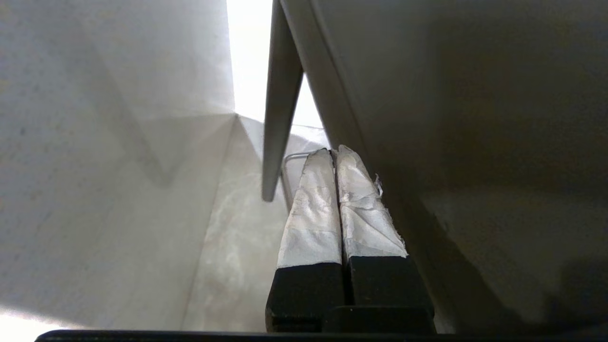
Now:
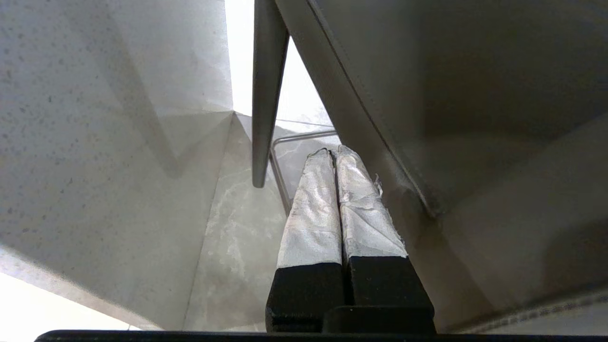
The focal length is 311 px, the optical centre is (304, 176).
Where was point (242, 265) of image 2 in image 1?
[241, 275]
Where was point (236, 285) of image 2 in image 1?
[234, 295]
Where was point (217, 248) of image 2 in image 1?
[216, 256]
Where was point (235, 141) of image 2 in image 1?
[237, 145]
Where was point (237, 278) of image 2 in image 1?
[235, 287]
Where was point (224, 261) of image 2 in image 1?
[223, 270]
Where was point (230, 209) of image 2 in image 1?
[230, 215]
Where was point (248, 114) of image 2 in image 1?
[250, 116]
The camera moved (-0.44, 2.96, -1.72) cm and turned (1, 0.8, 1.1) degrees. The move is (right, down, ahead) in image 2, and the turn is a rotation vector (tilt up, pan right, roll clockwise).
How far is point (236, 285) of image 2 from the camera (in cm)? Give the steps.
Same point in image 1: (234, 295)
Lens distortion: small
Without the rotation = (234, 295) rotated by (-1, -0.8, -1.1) degrees = (231, 303)
Parallax in y = 303 − 285 = 18 px
Pixels from centre = 303 − 176 = 127 px
Depth = (focal length × move down − pixels from centre × move ahead) ÷ parallax = (311 × 2.96 − 127 × (-1.72)) ÷ 18 = (920.56 − (-218.44)) ÷ 18 = 1139 ÷ 18 = 63.3 cm
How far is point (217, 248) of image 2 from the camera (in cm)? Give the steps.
Same point in image 1: (216, 256)
Lens distortion: small
Without the rotation = (216, 256) rotated by (-1, -0.8, -1.1) degrees = (212, 264)
Parallax in y = 264 − 248 = 16 px
Pixels from centre = 264 − 176 = 88 px
Depth = (focal length × move down − pixels from centre × move ahead) ÷ parallax = (311 × 2.96 − 88 × (-1.72)) ÷ 16 = (920.56 − (-151.36)) ÷ 16 = 1071.92 ÷ 16 = 67.0 cm
